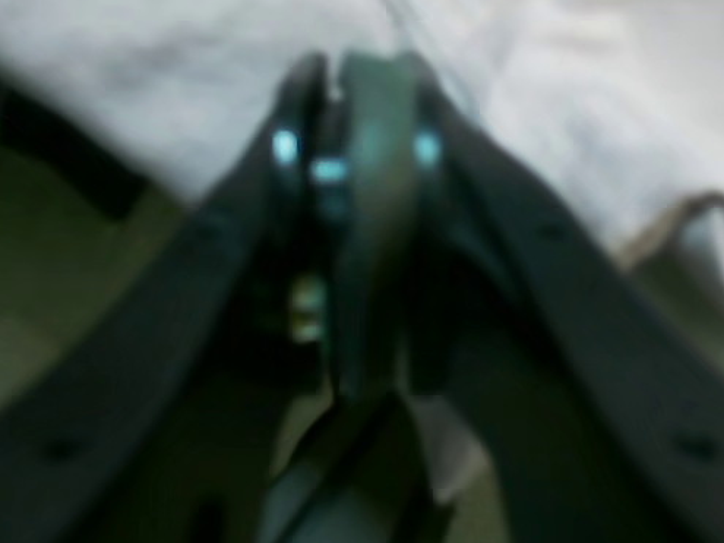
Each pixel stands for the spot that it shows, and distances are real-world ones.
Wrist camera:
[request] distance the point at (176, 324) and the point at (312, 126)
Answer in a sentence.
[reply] They're about 3.5 cm apart.
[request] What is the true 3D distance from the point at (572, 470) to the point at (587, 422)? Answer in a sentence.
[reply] My estimate is 0.7 cm.
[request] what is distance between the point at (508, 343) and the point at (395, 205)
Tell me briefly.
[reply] Roughly 2.0 cm in a straight line.
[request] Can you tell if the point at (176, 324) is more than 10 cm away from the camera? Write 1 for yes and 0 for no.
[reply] 0
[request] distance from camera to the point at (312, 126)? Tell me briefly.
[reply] Somewhere near 9.8 cm.
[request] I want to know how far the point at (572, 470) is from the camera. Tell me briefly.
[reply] Around 7.1 cm.
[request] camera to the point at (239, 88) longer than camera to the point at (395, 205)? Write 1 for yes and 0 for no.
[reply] 1
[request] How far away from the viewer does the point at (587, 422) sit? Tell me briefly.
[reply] About 6.6 cm.
